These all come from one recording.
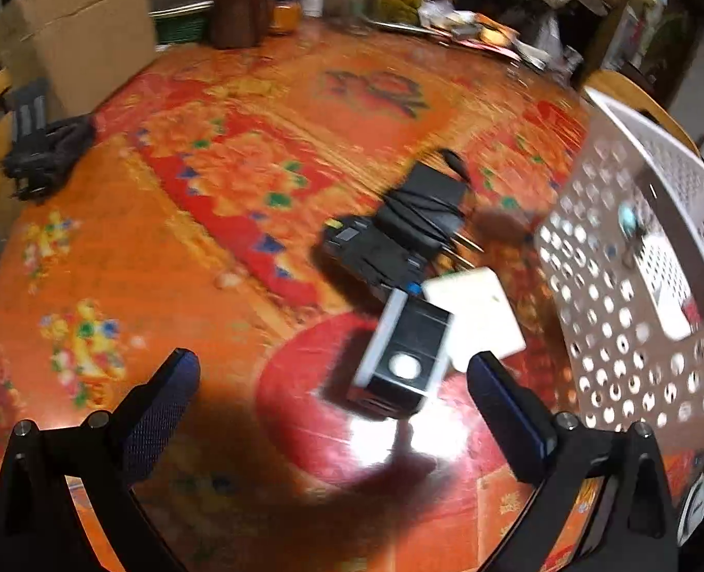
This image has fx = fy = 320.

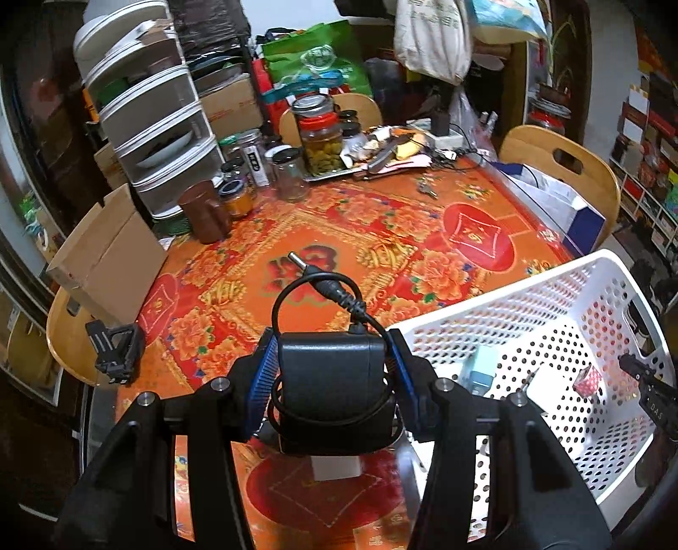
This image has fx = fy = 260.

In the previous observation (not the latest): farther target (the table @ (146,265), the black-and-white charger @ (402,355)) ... the table
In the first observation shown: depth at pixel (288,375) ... 6.3 inches
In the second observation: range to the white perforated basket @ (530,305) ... 8.1 inches
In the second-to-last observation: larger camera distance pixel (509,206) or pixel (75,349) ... pixel (509,206)
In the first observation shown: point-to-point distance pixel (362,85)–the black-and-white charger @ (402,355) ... 12.6 inches
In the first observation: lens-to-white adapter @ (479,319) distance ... 6.1 inches
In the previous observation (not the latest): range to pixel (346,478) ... 5.5 inches
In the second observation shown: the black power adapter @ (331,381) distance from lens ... 3.6 inches
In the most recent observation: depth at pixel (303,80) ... 32.4 inches
